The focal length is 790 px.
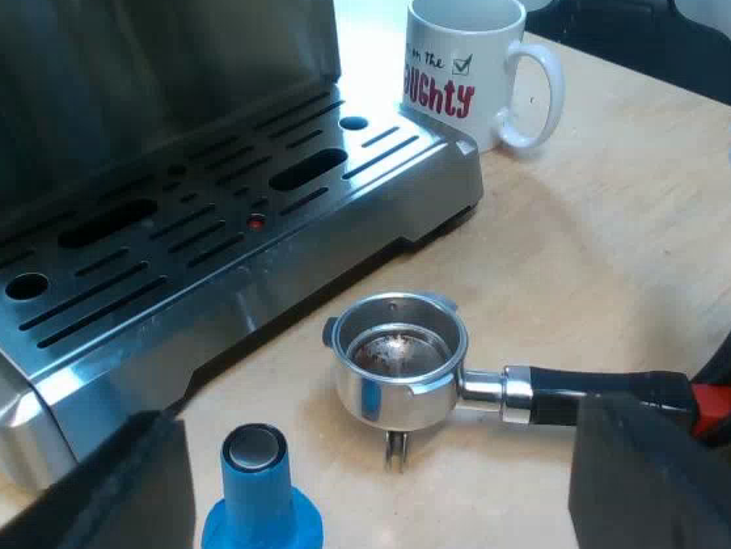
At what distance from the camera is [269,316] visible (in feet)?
1.336

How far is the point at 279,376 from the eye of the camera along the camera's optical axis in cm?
41.6

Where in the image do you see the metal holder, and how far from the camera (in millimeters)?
(398, 358), 361 millimeters

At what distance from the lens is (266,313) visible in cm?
40.6

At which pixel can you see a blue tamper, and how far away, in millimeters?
[260,506], 299 millimeters

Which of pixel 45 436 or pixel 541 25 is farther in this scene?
pixel 541 25

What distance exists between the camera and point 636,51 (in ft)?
3.574

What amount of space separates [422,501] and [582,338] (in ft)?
0.471

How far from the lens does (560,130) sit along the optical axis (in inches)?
24.38

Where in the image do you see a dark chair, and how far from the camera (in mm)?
[639, 8], 1140 mm

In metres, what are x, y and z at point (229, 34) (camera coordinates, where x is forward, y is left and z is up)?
(0.475, 0.080, 0.142)

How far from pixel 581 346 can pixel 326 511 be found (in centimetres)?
17.4

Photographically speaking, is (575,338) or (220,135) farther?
(220,135)

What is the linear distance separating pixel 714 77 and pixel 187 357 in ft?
2.955

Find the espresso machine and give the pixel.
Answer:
[168, 211]

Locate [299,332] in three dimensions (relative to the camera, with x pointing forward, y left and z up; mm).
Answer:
(441, 37, -32)

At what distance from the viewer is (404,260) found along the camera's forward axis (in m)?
0.493

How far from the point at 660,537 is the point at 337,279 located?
38.8 centimetres

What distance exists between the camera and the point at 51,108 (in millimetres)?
411

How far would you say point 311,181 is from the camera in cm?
45.4

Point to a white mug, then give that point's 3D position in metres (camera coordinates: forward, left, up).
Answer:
(472,64), at (0.535, -0.071, 0.140)

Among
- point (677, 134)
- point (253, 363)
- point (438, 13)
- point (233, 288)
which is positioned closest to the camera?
point (233, 288)
